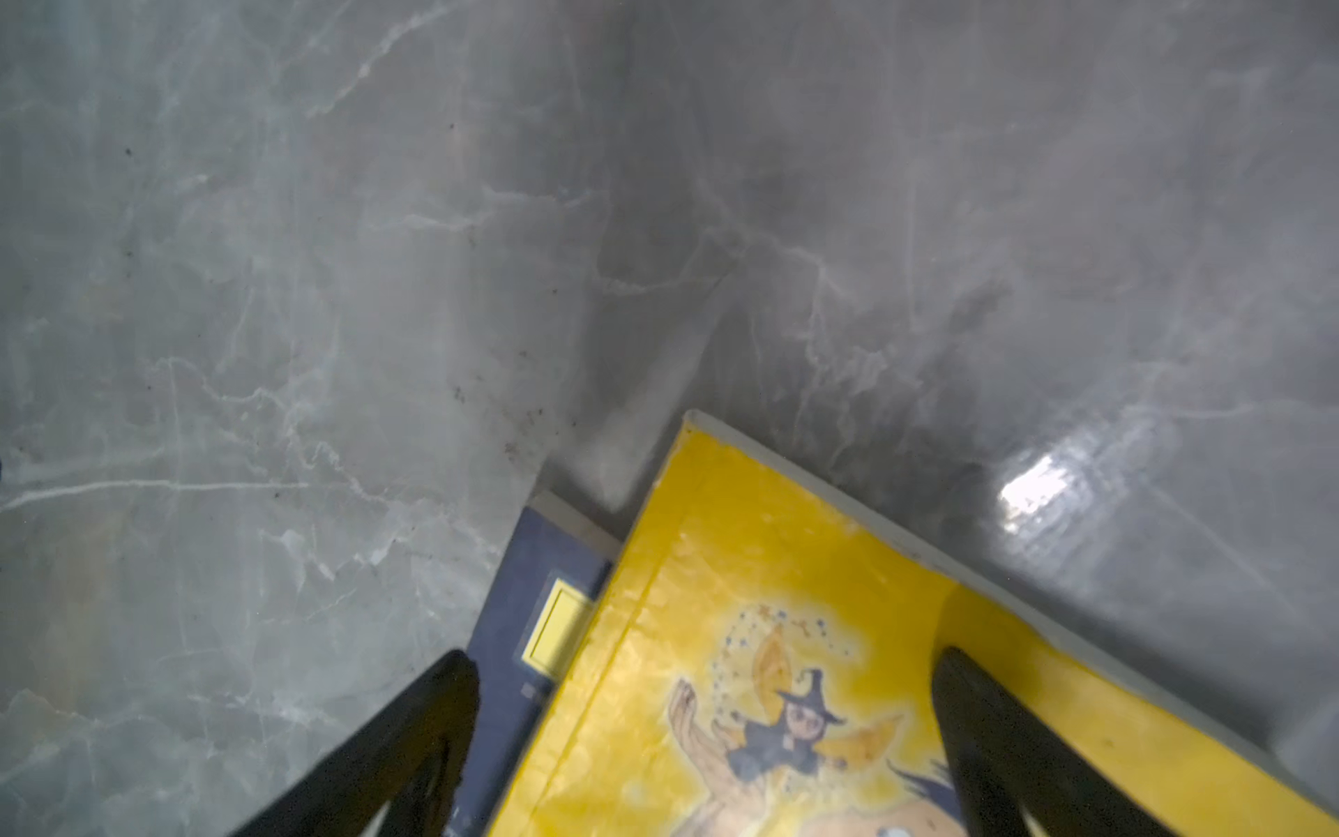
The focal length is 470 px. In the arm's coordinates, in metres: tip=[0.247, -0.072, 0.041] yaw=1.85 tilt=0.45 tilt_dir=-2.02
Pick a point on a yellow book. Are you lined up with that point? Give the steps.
Yellow book: pixel (741, 713)
Going straight down, the gripper lands at: (709, 639)
Error right in the image ≈ 0.008 m
Error up in the image ≈ -0.016 m
Image right, in the arm's axes = (cos(yaw), sin(yaw)) = (cos(1.85), sin(1.85)) = (-0.276, 0.961)
Image up, in the arm's axes = (-sin(yaw), cos(yaw)) = (-0.961, -0.276)
Move = error right * image right + error up * image up = 0.008 * (-0.276, 0.961) + (-0.016) * (-0.961, -0.276) = (0.013, 0.012) m
Target = tip + move = (0.247, -0.072) + (0.013, 0.012) = (0.260, -0.060) m
Length of the move = sqrt(0.013^2 + 0.012^2) = 0.018 m
Lined up (within 0.02 m)? 0.018 < 0.02, so yes
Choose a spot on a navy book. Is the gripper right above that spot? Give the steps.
Navy book: pixel (546, 588)
Going straight down, the gripper lands at: (709, 639)
Error right in the image ≈ -0.051 m
Error up in the image ≈ -0.005 m (measured in the arm's xy plane; from this camera angle, the point appears above the landing spot)
Image right, in the arm's axes = (cos(yaw), sin(yaw)) = (cos(1.85), sin(1.85)) = (-0.276, 0.961)
Image up, in the arm's axes = (-sin(yaw), cos(yaw)) = (-0.961, -0.276)
Move = error right * image right + error up * image up = -0.051 * (-0.276, 0.961) + (-0.005) * (-0.961, -0.276) = (0.019, -0.048) m
Target = tip + move = (0.247, -0.072) + (0.019, -0.048) = (0.266, -0.120) m
Length of the move = sqrt(0.019^2 + (-0.048)^2) = 0.052 m
Lined up (within 0.02 m)? 0.052 >= 0.02, so no
